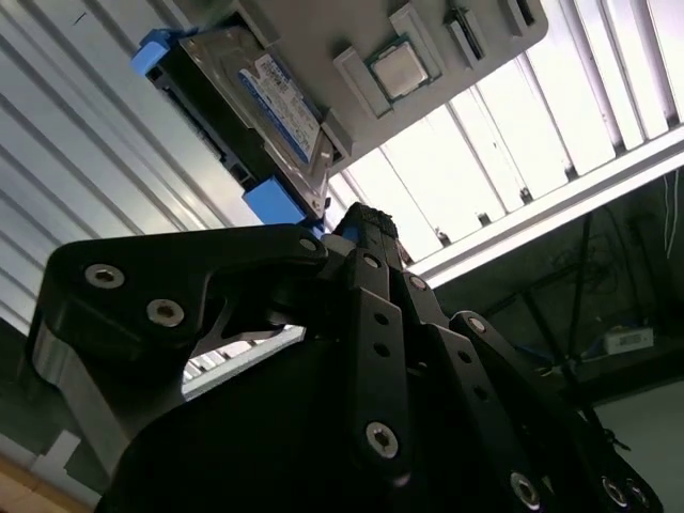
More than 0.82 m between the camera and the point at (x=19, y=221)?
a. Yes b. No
b.
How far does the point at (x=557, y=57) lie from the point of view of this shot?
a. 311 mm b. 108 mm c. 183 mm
a.
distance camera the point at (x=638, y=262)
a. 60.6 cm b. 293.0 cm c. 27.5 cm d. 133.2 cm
d.
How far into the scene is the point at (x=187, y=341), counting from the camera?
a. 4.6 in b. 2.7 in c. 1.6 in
b.
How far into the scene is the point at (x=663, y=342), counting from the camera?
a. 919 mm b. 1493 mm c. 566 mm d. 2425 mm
b.
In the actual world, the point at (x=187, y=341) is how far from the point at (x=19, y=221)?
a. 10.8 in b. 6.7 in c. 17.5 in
c.
